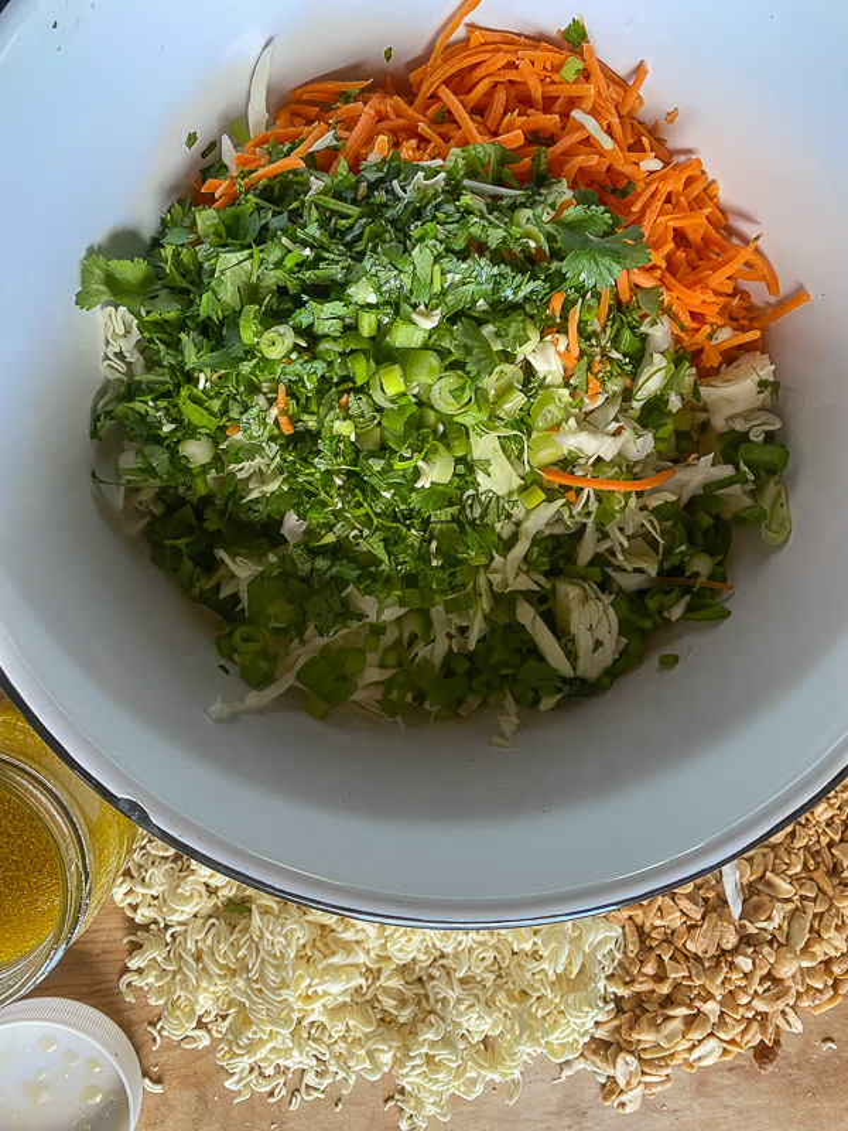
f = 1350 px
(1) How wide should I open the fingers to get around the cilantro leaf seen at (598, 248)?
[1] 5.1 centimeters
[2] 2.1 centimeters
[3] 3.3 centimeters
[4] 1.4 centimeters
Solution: 3
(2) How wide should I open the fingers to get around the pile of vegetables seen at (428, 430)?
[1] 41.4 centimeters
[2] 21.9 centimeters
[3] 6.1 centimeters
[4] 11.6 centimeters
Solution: 2
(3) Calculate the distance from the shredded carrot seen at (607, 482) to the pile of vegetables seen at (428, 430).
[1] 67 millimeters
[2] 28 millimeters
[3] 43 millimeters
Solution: 1
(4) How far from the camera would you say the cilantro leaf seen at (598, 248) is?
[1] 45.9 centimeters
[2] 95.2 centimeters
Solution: 1
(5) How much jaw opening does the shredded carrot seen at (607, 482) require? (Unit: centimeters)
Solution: 0.4 centimeters
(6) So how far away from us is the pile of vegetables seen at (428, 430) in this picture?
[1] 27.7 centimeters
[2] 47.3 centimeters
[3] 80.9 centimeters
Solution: 2
